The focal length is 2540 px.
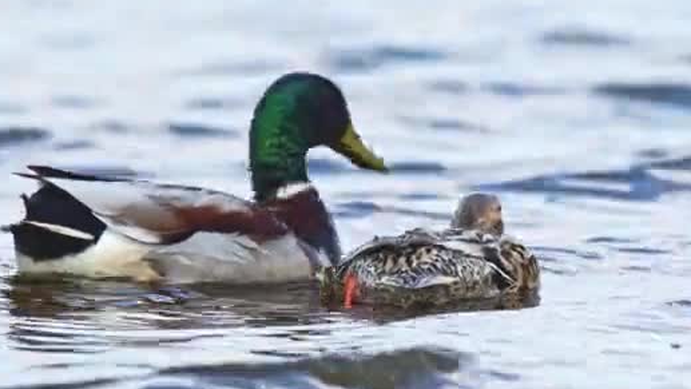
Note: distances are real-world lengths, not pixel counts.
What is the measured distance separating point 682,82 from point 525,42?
213cm

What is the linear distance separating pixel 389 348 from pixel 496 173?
5721 mm

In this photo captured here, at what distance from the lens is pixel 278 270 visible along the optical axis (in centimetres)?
1256

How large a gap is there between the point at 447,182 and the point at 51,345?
18.6ft

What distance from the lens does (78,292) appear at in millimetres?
12151

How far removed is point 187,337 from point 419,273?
54.2 inches

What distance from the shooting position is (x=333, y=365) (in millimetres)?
10109

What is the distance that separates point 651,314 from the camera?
1137 centimetres

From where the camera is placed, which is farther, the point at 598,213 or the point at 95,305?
the point at 598,213

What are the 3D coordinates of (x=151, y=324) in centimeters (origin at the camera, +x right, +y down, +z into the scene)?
(-86, 57, 1124)

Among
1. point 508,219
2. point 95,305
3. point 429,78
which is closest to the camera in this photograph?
point 95,305

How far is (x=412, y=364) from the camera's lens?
10163 mm

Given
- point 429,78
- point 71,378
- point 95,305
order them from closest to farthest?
point 71,378 < point 95,305 < point 429,78

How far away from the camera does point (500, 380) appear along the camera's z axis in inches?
391

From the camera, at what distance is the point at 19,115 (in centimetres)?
1779

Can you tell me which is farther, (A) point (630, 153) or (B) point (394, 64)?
(B) point (394, 64)

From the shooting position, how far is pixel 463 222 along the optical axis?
12.7 meters

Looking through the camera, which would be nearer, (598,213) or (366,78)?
(598,213)

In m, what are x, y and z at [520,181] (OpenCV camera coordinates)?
(1.09, -0.08, 15.77)

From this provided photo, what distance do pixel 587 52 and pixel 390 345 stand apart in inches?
420

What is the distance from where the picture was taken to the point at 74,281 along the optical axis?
40.6ft

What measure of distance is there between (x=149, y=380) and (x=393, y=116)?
28.4 feet

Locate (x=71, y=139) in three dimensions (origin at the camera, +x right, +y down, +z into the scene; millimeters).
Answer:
(-1831, -366, 16989)
